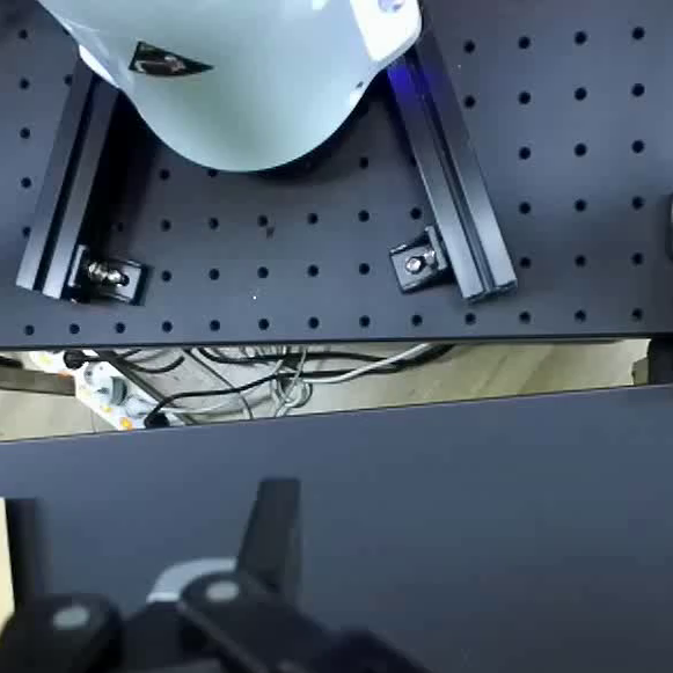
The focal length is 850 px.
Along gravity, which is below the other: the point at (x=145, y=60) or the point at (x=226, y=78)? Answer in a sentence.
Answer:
Of the point at (x=145, y=60) and the point at (x=226, y=78), the point at (x=226, y=78) is lower.
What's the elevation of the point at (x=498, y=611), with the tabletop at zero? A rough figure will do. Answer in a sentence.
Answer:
The point at (x=498, y=611) is 0 cm above the tabletop.
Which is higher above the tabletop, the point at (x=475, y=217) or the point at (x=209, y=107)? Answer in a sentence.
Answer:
Of the point at (x=475, y=217) and the point at (x=209, y=107), the point at (x=209, y=107) is higher.
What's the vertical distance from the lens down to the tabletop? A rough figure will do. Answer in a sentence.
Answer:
The lens's height over the tabletop is 49 cm.
